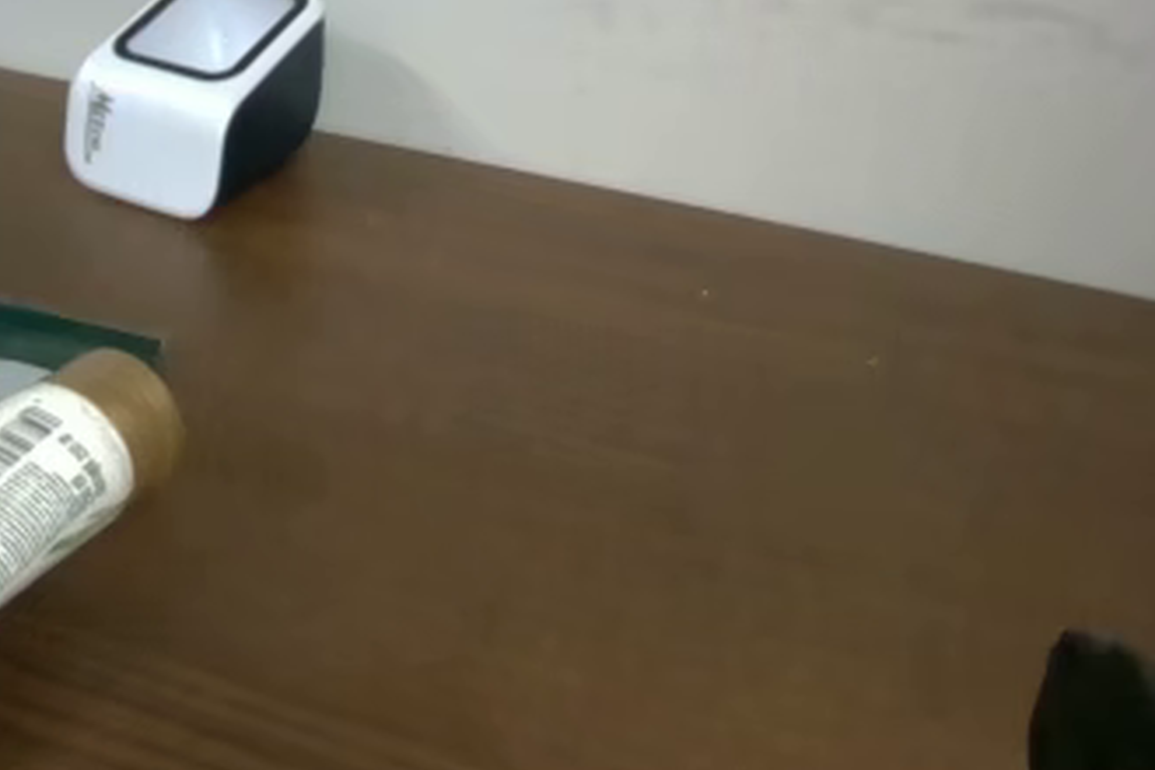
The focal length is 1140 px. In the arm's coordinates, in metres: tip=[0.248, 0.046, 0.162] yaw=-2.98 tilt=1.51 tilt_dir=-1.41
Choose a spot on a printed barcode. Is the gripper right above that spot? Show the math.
Printed barcode: pixel (19, 435)
Going straight down, the gripper lands: below the picture
Gap right in the picture ≈ -0.105 m
Gap up in the picture ≈ 0.179 m
Picture right, in the arm's axes = (cos(yaw), sin(yaw)) = (cos(-2.98), sin(-2.98)) = (-0.987, -0.161)
Picture up, in the arm's axes = (-sin(yaw), cos(yaw)) = (0.161, -0.987)
Move = gap right * picture right + gap up * picture up = -0.105 * (-0.987, -0.161) + 0.179 * (0.161, -0.987) = (0.132, -0.160) m
Target = tip + move = (0.248, 0.046) + (0.132, -0.160) = (0.380, -0.114) m
Length of the move = sqrt(0.132^2 + (-0.160)^2) = 0.207 m
Lined up (within 0.02 m)? 0.207 >= 0.02, so no
